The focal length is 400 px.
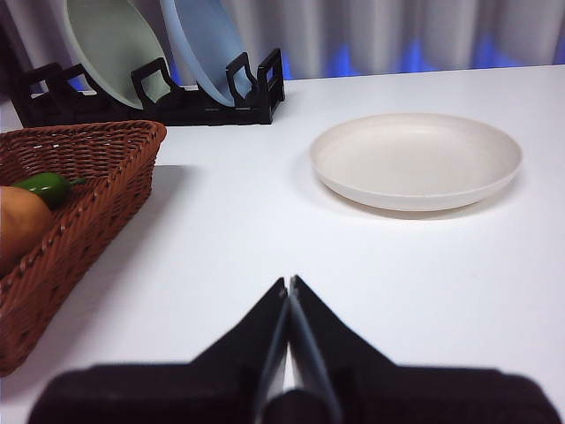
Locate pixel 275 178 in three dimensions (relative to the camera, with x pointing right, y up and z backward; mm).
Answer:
(-15, 35, -431)

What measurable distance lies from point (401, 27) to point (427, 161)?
1.350 ft

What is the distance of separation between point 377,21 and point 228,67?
303 millimetres

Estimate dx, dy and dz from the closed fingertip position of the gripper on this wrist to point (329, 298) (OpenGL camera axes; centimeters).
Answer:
(2.7, -3.1, -15.1)

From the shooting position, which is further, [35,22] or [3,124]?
[35,22]

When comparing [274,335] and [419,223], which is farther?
[419,223]

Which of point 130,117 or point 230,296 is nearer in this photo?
point 230,296

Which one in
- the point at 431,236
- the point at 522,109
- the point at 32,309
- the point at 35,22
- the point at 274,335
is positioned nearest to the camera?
the point at 274,335

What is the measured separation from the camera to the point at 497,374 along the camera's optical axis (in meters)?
0.057

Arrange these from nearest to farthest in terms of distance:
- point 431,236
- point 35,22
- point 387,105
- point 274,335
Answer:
point 274,335
point 431,236
point 387,105
point 35,22

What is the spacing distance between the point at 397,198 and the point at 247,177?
0.177m

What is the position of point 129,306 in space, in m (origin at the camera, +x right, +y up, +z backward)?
(-0.115, -0.068, -0.286)

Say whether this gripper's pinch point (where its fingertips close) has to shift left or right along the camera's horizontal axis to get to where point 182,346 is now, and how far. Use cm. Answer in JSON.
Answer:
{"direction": "left", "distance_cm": 6.9}

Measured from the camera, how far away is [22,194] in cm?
29.5

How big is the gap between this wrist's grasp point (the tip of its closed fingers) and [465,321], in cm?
16.9

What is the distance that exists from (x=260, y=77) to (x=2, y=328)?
0.424 meters

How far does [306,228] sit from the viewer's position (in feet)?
1.136

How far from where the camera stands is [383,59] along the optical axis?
735 mm

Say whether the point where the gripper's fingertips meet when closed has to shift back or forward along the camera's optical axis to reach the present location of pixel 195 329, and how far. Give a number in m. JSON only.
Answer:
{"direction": "forward", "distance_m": 0.139}

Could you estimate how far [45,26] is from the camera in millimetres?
804

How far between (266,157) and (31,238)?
0.260 meters

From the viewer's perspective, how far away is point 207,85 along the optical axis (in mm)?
527

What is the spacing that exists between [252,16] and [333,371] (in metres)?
0.765

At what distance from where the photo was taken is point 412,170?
40.5cm

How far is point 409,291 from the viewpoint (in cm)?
27.2

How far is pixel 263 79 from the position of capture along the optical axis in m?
0.547

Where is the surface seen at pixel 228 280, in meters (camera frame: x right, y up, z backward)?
(-0.046, -0.053, -0.300)
